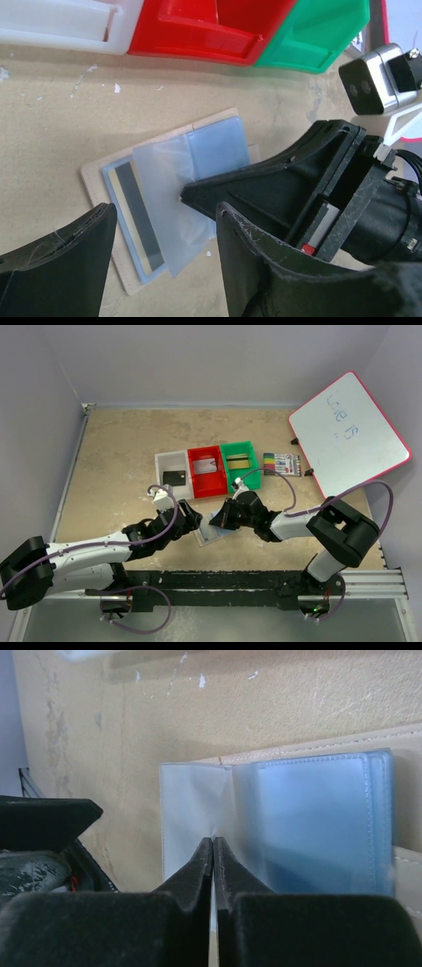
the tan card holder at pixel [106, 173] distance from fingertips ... 3 in.
